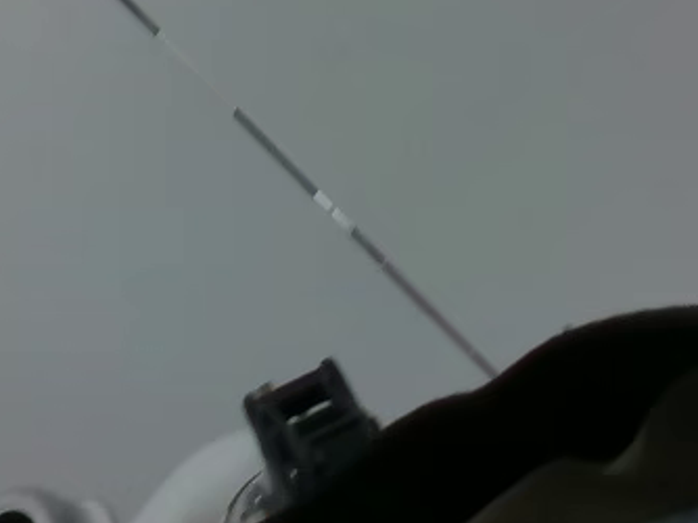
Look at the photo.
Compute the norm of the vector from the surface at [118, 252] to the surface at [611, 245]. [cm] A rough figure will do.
31 cm
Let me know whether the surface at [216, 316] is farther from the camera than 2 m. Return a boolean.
false
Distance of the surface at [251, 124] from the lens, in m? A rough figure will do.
0.79 m
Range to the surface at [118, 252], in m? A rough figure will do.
0.79 m
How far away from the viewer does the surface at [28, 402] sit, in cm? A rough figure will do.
80 cm
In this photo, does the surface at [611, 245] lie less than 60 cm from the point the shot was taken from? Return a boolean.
false
